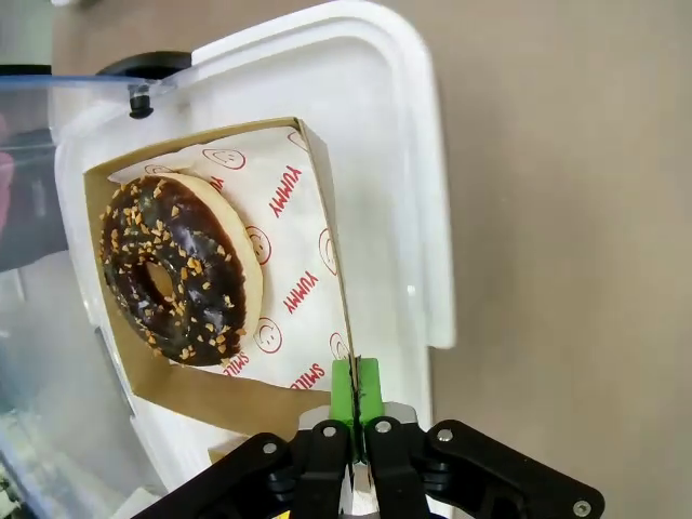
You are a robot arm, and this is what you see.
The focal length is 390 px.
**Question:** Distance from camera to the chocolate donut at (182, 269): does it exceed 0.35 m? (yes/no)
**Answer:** no

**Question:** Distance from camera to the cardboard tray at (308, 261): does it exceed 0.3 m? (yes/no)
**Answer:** no

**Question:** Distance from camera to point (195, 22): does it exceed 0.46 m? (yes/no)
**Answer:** no

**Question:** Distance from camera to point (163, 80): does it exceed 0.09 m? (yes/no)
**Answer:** yes

